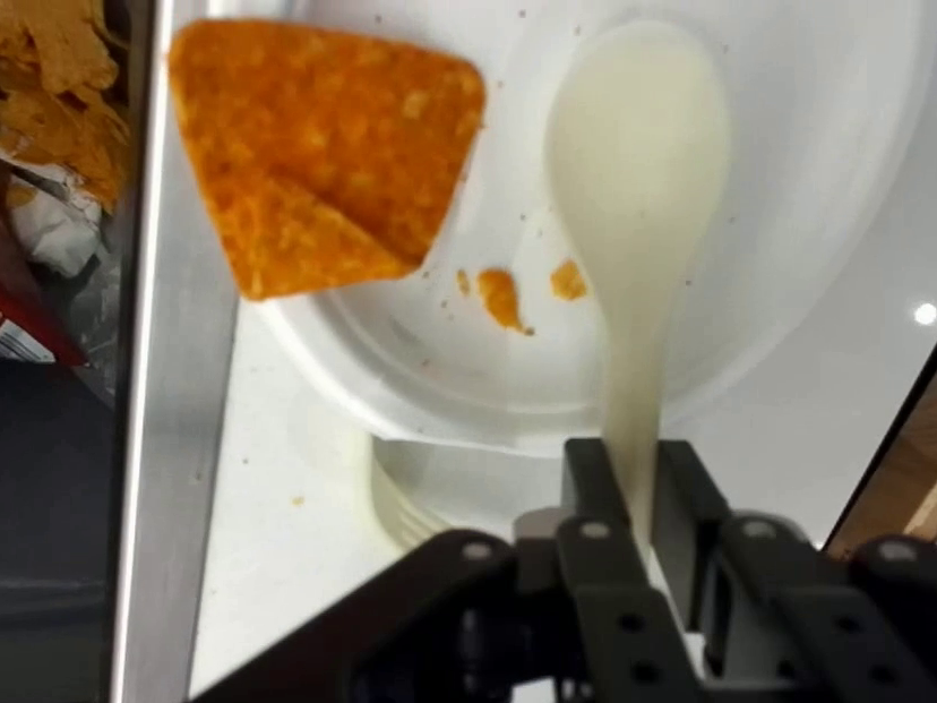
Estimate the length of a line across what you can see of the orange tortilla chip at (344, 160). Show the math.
Actual span: about 4.8 cm
Endpoints: (190, 160), (466, 160)
Span in the image = 466 - 190 = 276 px
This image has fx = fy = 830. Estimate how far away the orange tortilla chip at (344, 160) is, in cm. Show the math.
Distance = focal length * actual span / span in the image = 830 * 4.8 / 276 = 14.4 cm
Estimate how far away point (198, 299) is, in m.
0.160
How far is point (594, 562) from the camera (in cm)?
11.9
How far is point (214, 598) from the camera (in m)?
0.200
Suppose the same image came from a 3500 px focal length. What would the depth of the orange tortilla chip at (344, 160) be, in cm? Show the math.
Distance = focal length * actual span / span in the image = 3500 * 4.8 / 276 = 60.9 cm
